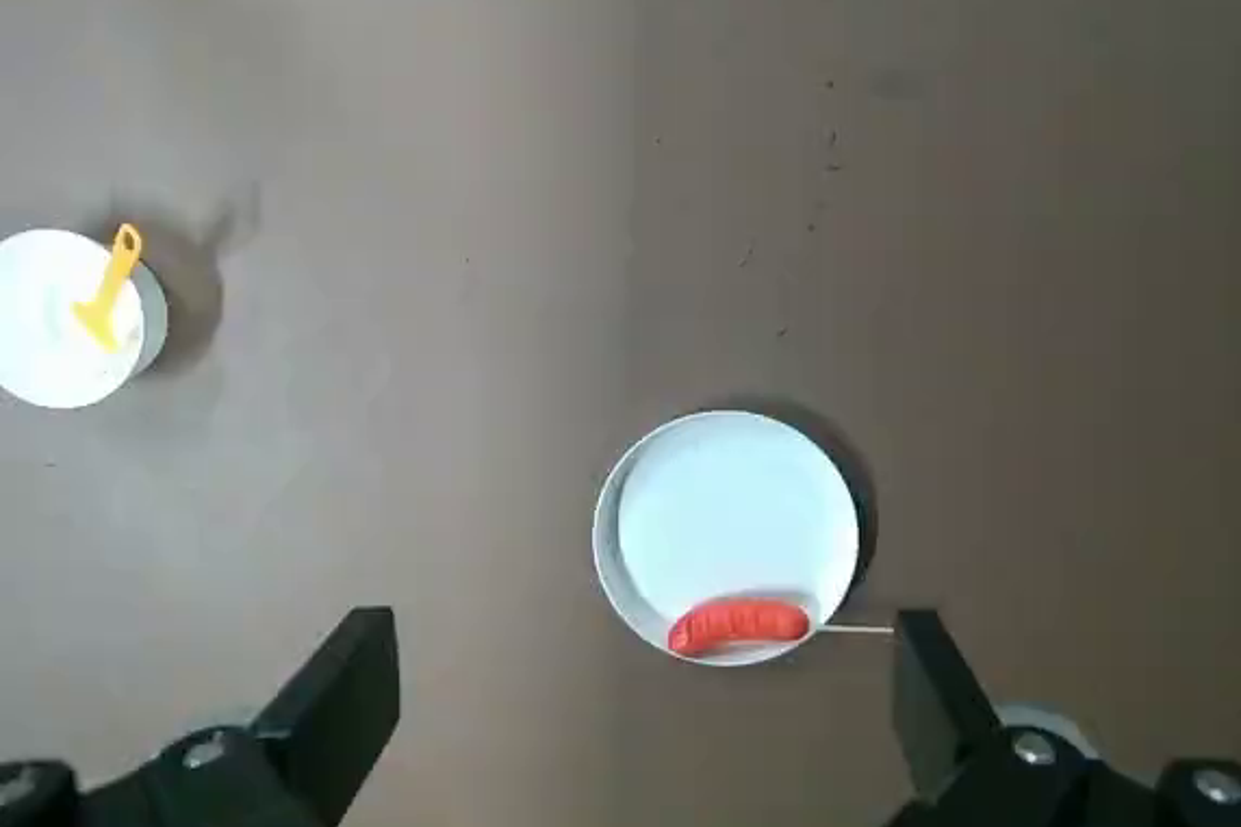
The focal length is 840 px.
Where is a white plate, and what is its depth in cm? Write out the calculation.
Location: (725, 504)
Opposite edges: (595, 548), (854, 507)
Size in pixels = √((854 - 595)² + (548 - 507)²) = 262 px
Actual size ≈ 18.4 cm
Depth = focal length · actual size / size in pixels = 840 · 18.4 / 262 = 59.0 cm
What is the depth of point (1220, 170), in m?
0.563
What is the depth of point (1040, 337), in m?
0.578
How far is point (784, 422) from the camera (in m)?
0.589
